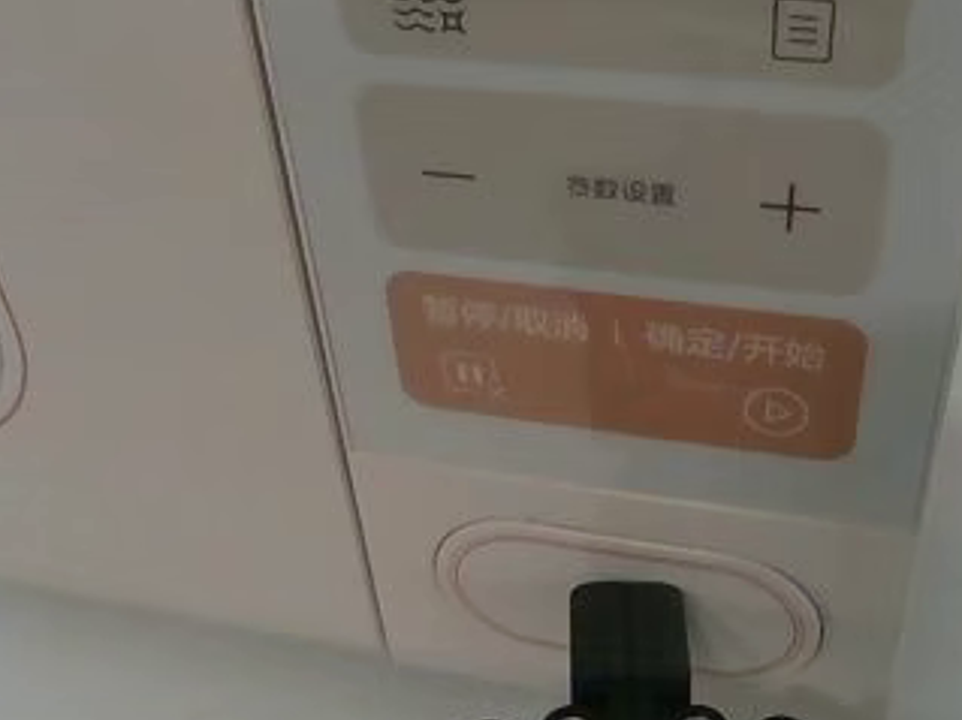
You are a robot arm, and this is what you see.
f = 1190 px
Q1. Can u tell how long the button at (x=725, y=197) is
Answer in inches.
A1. 2.3 in

